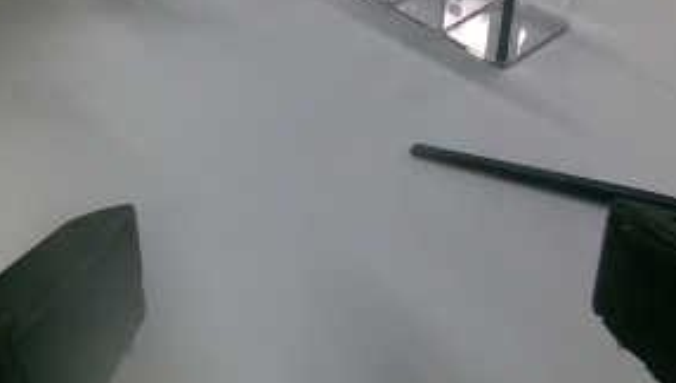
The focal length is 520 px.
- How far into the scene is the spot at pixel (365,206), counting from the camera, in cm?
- Estimated at 21.2 centimeters.
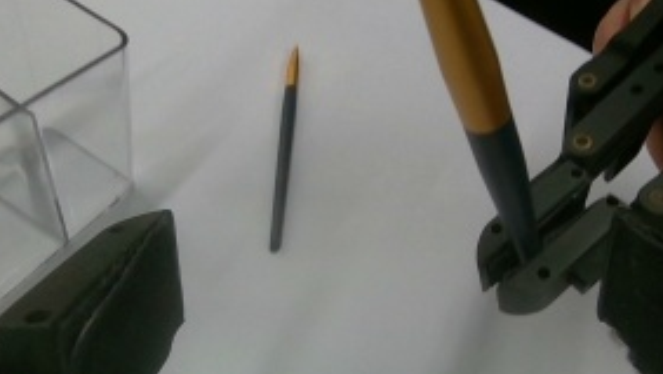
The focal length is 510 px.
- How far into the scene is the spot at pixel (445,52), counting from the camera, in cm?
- Estimated at 6.2 centimeters.
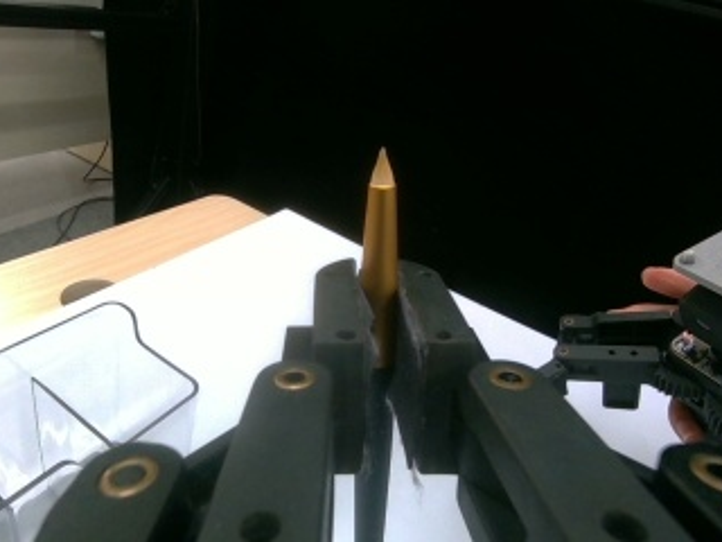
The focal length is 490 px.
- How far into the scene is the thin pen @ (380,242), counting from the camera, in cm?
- Estimated at 9.5 centimeters.
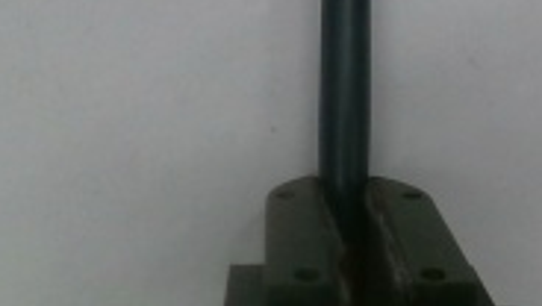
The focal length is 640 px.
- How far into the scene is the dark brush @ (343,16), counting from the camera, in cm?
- Estimated at 9.4 centimeters.
